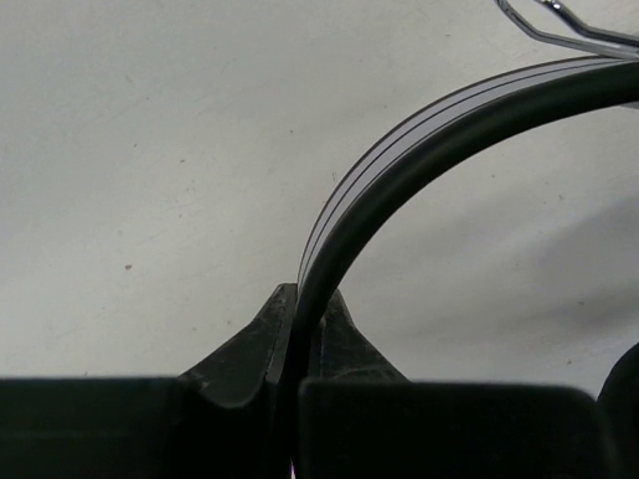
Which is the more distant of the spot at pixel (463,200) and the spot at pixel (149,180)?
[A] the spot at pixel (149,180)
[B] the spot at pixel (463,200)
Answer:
[A] the spot at pixel (149,180)
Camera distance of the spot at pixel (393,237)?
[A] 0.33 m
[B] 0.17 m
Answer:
[A] 0.33 m
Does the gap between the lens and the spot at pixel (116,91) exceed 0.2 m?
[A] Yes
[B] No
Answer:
[A] Yes
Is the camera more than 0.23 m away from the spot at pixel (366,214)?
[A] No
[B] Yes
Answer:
[A] No
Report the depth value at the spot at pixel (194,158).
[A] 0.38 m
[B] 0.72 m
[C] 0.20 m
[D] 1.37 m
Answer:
[A] 0.38 m
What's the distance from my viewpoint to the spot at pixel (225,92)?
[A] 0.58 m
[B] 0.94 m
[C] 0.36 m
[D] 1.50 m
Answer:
[C] 0.36 m
